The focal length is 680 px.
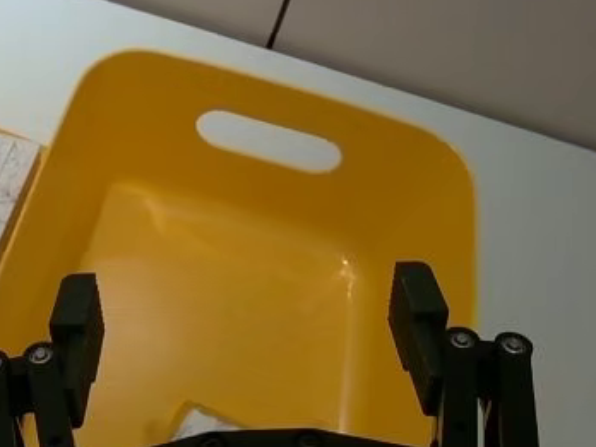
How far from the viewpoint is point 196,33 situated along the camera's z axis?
1.584 ft

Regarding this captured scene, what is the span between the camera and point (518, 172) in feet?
1.715

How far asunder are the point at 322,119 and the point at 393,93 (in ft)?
0.566

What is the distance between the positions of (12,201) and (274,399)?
19.1 cm

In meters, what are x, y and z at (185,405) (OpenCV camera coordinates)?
(-0.063, 0.101, 0.371)

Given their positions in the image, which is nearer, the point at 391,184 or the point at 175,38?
the point at 391,184

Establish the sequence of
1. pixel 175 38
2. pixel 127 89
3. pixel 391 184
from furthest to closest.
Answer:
pixel 175 38
pixel 391 184
pixel 127 89

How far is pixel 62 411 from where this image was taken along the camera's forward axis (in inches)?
5.44

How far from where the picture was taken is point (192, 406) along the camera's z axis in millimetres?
372

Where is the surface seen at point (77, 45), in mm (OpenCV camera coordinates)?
(-152, -123, 449)

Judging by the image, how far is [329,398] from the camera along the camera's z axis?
40.3 centimetres

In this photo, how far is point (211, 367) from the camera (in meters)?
0.383

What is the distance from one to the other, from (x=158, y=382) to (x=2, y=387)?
235mm

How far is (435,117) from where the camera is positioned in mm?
522

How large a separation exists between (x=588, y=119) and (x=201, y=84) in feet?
1.070

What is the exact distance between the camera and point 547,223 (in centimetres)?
51.0

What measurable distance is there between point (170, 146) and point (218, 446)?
0.284m

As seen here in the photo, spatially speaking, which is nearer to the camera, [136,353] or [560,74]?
[136,353]

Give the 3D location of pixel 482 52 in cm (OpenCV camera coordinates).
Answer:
(12.7, -12.0, 48.5)

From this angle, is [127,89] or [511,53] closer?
[127,89]

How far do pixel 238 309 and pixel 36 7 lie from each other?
0.254 meters

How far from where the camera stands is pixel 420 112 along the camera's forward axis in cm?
52.0

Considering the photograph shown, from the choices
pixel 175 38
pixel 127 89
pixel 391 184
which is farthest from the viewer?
pixel 175 38
